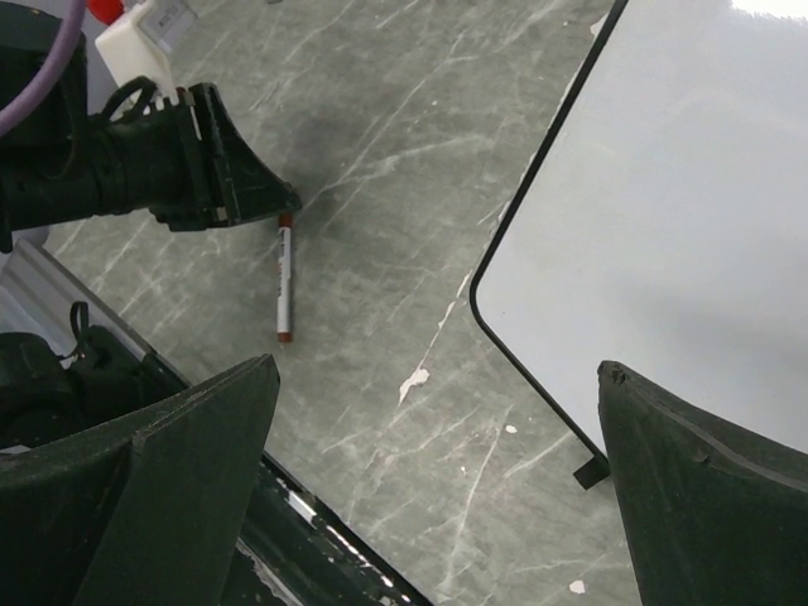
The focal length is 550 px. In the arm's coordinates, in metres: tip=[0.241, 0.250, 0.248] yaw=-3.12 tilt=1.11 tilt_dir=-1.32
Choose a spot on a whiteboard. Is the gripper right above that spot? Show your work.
Whiteboard: pixel (793, 227)
Where the gripper would land: (600, 391)
Offset right in the picture ≈ 0.103 m
Offset up in the picture ≈ 0.062 m
Picture right, in the arm's axes = (cos(yaw), sin(yaw)) = (cos(-3.12), sin(-3.12)) = (-1.000, -0.022)
Picture up, in the arm's axes = (-sin(yaw), cos(yaw)) = (0.022, -1.000)
Move = offset right · picture right + offset up · picture up = 0.103 · (-1.000, -0.022) + 0.062 · (0.022, -1.000) = (-0.102, -0.064) m
Goal = tip + move = (0.241, 0.250) + (-0.102, -0.064) = (0.139, 0.186) m
Length of the move = √((-0.102)² + (-0.064)²) = 0.120 m
Lined up (within 0.02 m)? 0.120 ≥ 0.02, so no
